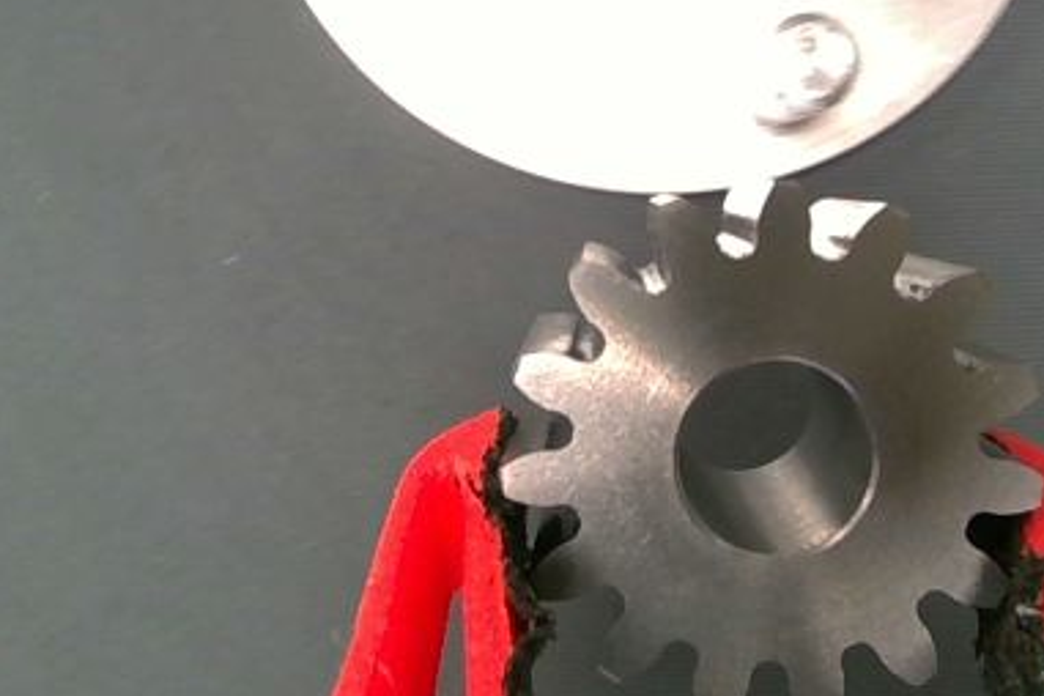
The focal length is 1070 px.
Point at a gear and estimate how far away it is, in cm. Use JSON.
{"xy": [793, 549], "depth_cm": 8.4}
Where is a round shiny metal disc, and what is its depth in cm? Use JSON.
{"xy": [598, 53], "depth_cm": 16.9}
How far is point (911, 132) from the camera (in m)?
0.179
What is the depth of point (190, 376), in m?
0.169
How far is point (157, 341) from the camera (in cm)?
16.9
